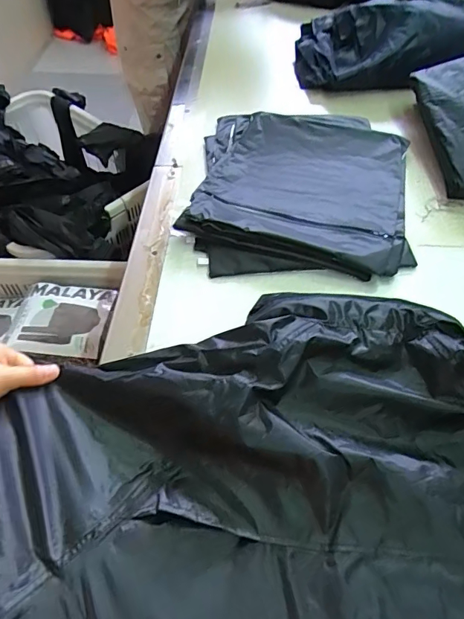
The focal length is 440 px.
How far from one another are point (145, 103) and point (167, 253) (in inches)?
49.22

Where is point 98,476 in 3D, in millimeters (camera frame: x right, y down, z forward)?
(-120, 150, 398)

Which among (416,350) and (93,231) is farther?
(93,231)

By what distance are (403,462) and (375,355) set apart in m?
0.103

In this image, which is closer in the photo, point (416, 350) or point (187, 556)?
point (187, 556)

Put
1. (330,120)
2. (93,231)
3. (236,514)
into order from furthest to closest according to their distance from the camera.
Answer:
(93,231)
(330,120)
(236,514)

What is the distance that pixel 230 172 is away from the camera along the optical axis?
0.703 m

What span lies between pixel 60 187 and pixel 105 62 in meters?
1.545

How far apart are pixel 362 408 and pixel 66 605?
299 mm

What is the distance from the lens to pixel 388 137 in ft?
2.465

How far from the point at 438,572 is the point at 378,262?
0.344m

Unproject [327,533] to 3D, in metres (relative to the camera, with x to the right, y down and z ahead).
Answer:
(0.082, 0.193, 0.381)

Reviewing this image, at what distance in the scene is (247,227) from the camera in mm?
592

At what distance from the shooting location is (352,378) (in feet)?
1.438

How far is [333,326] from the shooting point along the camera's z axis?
0.461 m

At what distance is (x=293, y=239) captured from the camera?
23.00 inches

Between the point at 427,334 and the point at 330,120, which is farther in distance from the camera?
the point at 330,120

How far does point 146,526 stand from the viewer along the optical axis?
0.376 m

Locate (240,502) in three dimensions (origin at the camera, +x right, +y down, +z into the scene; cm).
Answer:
(0.8, 17.2, 39.5)

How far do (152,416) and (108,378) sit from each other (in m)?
0.058

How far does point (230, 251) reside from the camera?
593 millimetres

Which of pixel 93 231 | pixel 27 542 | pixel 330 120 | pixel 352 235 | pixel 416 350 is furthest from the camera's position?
pixel 93 231

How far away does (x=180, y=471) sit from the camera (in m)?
0.417
